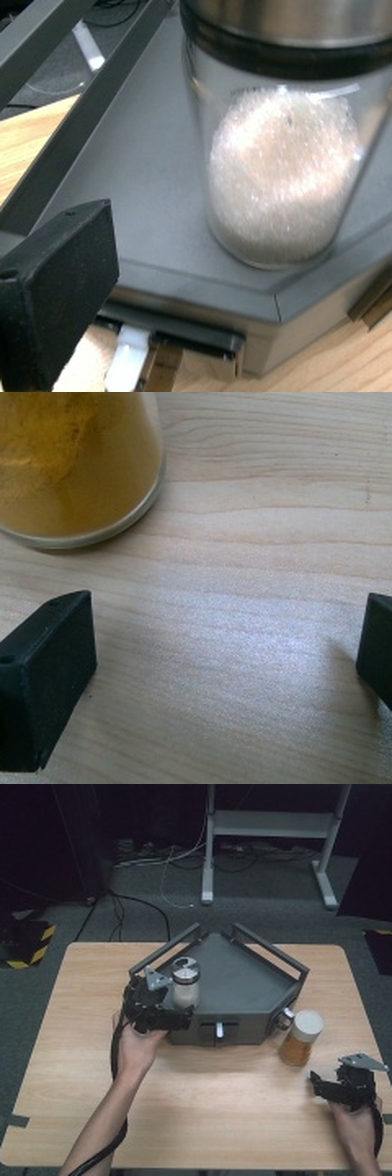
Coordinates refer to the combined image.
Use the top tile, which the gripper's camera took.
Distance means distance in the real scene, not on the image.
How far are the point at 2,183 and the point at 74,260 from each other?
0.303m

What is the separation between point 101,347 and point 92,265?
17.6cm

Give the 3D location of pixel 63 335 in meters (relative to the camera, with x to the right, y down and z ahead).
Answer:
(-0.026, 0.027, 0.072)

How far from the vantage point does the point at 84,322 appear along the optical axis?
0.079 m

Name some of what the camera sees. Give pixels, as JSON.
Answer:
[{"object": "salt jar", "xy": [290, 156]}]

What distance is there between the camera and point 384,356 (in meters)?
0.209

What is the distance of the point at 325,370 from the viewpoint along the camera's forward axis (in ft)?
0.689

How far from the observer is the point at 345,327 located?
0.222 m

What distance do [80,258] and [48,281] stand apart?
0.011m

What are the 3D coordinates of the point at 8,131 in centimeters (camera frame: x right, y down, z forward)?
(-18.3, -6.4, 37.2)

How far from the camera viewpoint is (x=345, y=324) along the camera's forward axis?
0.221 metres

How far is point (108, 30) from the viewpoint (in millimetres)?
1646

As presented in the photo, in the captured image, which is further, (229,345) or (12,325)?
(229,345)

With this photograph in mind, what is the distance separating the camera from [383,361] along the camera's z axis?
20.8 cm

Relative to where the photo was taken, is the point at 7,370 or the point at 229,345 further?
the point at 229,345

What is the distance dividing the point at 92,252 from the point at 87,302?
0.011 m

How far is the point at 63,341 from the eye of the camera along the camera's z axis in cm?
7.2
